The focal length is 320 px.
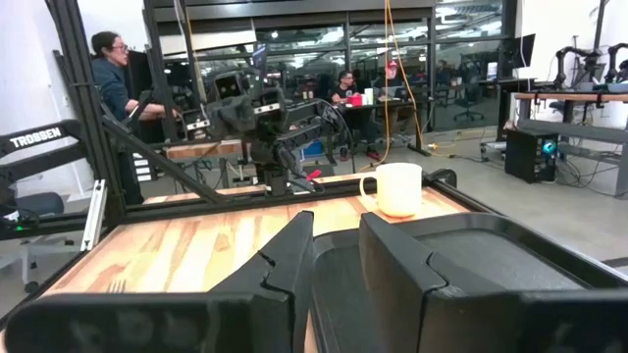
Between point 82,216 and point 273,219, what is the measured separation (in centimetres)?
45.3

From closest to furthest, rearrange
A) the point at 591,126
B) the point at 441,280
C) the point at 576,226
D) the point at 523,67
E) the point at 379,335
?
the point at 441,280, the point at 379,335, the point at 576,226, the point at 591,126, the point at 523,67

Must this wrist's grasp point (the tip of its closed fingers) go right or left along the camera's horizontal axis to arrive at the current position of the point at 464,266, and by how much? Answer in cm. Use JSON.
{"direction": "right", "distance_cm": 20.1}

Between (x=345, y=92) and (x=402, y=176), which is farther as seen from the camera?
(x=345, y=92)

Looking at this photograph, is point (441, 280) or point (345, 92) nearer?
point (441, 280)

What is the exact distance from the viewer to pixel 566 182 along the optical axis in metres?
3.035

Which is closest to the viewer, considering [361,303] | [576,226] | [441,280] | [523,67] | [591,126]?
[441,280]

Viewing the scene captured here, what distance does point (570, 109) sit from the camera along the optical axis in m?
3.062

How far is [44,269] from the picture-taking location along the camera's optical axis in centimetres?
235.5

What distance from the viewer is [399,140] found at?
4.609 m

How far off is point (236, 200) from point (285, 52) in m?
3.934

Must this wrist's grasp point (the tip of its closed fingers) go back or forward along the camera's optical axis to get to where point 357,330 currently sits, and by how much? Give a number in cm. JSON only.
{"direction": "forward", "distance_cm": 23.6}

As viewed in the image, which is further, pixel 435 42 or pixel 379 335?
pixel 435 42

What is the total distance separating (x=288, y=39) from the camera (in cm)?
423.8

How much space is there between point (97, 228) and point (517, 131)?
12.107 feet

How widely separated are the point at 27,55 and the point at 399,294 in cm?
471.0

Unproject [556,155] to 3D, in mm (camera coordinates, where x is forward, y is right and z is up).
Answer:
(3057, 2357, 206)

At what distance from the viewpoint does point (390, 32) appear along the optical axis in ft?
14.228

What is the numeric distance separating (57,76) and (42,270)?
2347 millimetres

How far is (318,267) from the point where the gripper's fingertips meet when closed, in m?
0.385

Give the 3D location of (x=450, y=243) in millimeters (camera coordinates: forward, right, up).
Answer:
(506, 219, -107)

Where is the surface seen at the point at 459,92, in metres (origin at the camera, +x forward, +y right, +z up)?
(4.648, 2.139, 1.232)

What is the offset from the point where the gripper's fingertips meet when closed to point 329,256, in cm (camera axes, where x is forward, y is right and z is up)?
(39.3, 1.4, -10.7)

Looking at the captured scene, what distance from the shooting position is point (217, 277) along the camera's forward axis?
47.2 cm

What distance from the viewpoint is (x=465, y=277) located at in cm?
6.4

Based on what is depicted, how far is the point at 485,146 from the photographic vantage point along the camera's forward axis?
4.067 metres

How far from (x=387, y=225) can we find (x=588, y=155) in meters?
3.973
